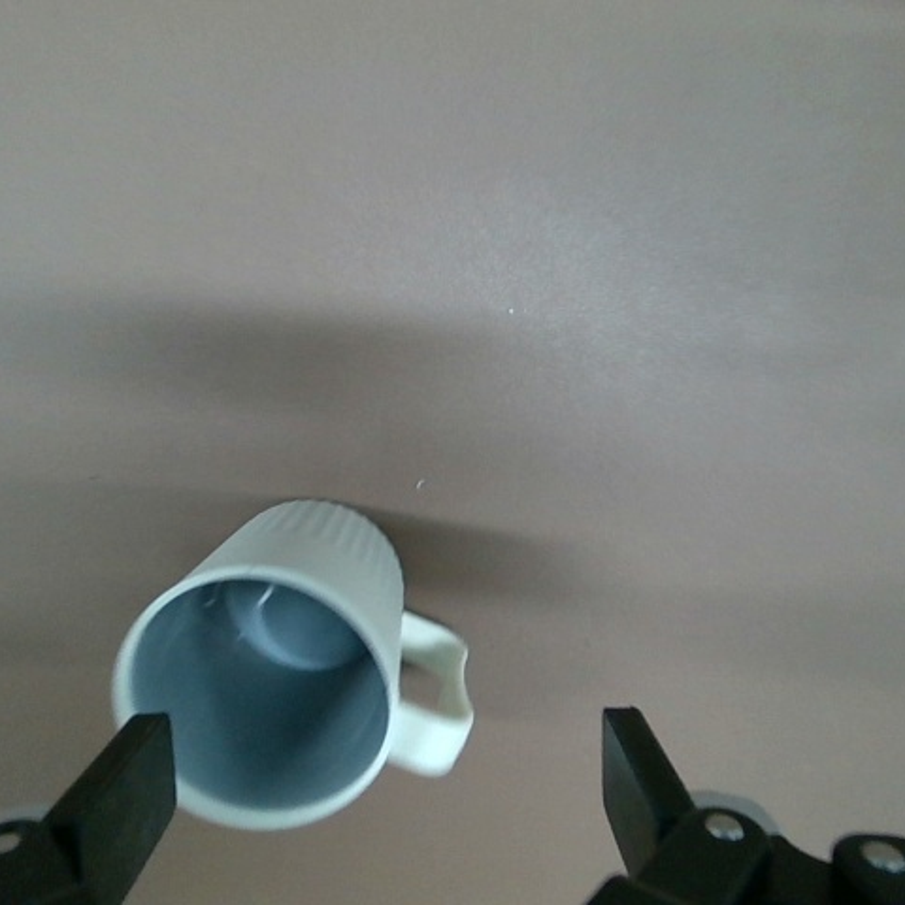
Do you know how far the fingertips are from the cup (cm)? Just the number.
Answer: 15.2
